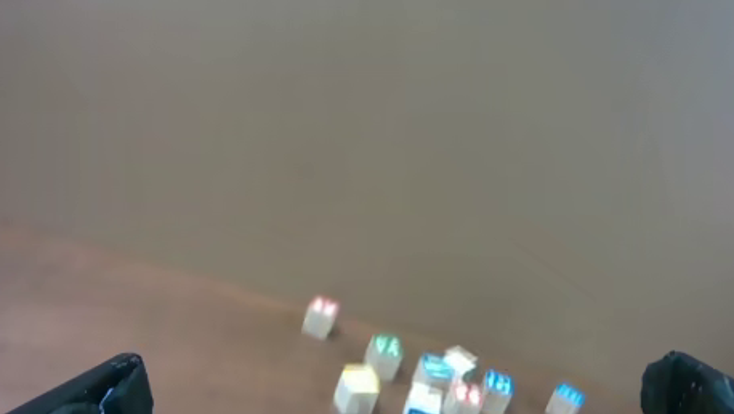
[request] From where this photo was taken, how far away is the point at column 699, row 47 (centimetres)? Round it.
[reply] 59 centimetres.
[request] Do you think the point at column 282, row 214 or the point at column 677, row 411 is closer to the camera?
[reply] The point at column 677, row 411.
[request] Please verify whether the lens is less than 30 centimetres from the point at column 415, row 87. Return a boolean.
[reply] False
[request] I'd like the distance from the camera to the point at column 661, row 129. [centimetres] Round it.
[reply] 61 centimetres.
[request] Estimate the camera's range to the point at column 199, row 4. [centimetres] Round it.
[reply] 57 centimetres.
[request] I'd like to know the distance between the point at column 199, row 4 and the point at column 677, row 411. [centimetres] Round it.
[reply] 59 centimetres.
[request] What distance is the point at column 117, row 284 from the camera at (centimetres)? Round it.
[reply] 58 centimetres.
